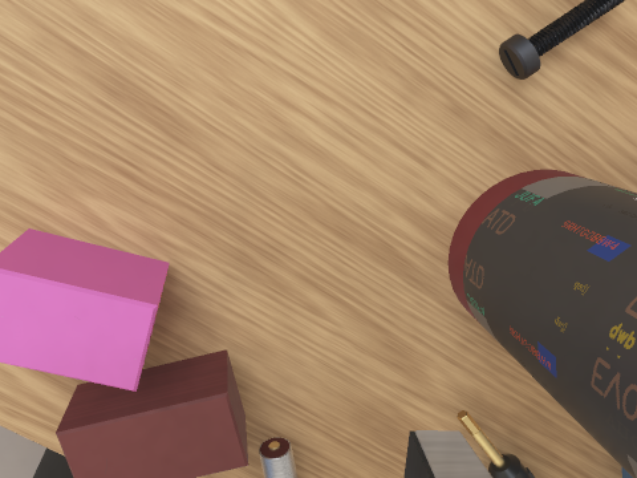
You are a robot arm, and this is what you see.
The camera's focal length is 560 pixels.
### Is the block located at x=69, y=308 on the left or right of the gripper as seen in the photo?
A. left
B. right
A. left

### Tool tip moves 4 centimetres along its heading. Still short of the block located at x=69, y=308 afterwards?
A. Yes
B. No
A. Yes

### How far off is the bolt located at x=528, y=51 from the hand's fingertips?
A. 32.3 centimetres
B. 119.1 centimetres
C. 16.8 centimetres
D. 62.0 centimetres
C. 16.8 centimetres

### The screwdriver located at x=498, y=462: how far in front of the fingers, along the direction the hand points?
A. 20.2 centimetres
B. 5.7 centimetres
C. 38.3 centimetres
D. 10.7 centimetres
D. 10.7 centimetres

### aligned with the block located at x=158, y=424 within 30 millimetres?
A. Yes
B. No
B. No

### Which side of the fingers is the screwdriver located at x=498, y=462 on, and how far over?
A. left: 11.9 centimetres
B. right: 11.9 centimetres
B. right: 11.9 centimetres

